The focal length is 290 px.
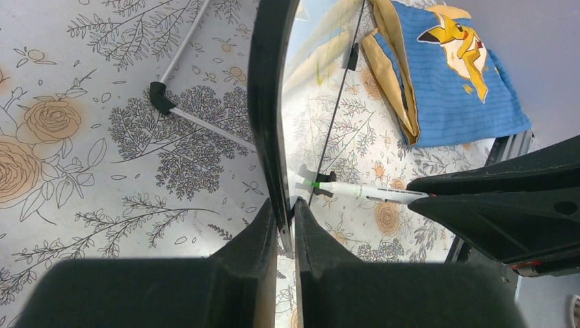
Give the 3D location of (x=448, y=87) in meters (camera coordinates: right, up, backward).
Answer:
(0.258, 0.132, -0.480)

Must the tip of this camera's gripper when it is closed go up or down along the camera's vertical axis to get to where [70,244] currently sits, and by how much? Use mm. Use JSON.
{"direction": "down", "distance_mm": 27}

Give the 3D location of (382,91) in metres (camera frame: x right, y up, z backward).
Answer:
(0.120, 0.099, -0.387)

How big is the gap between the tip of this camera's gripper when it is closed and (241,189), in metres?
0.10

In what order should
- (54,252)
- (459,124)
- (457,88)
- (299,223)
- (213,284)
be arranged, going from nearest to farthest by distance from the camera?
(213,284) → (299,223) → (54,252) → (459,124) → (457,88)

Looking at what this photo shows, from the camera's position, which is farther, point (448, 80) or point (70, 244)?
point (448, 80)

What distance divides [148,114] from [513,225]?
0.26 m

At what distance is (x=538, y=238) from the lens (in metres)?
0.18

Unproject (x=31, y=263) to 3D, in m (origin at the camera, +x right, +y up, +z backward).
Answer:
(-0.143, -0.053, -0.159)

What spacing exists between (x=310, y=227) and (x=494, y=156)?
579 mm

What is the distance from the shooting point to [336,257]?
7.7 centimetres

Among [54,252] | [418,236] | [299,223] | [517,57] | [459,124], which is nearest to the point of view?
[299,223]

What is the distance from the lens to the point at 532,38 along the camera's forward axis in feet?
1.97

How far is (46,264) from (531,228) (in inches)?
11.41

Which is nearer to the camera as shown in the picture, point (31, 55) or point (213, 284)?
point (213, 284)

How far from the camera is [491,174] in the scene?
0.19m

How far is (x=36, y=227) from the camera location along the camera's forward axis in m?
0.16

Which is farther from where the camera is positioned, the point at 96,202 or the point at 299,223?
the point at 96,202

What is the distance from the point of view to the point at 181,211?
21.0cm

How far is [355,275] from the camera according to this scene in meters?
0.03

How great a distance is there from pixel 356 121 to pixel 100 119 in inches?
9.94

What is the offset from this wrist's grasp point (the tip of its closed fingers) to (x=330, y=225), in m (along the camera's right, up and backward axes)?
(0.040, -0.038, -0.134)

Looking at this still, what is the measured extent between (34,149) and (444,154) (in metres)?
0.47

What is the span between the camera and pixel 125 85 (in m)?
0.21

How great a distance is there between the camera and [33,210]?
6.50 inches

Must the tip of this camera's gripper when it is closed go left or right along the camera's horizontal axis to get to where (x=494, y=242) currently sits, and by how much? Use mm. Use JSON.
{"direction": "right", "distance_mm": 142}

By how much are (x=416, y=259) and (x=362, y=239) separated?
0.297ft
